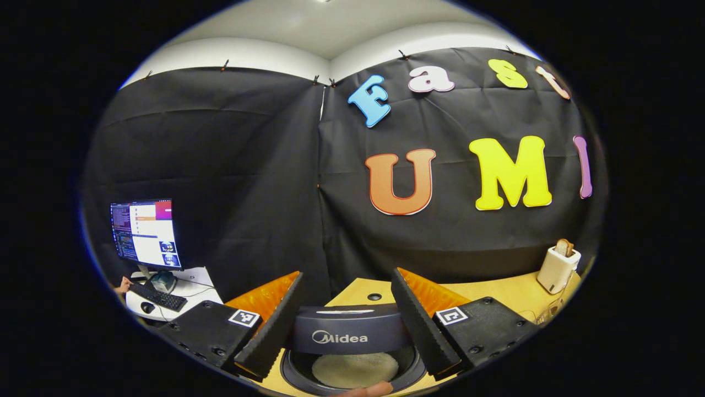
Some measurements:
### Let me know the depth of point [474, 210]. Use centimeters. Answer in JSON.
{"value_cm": 49.6}

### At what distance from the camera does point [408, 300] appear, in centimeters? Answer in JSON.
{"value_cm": 9.2}

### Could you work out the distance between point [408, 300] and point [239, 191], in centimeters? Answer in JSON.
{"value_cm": 81.4}

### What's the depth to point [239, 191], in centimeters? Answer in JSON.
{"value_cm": 68.3}

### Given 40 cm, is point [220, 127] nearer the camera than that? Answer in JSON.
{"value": false}

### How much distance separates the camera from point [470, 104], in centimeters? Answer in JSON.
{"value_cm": 45.7}

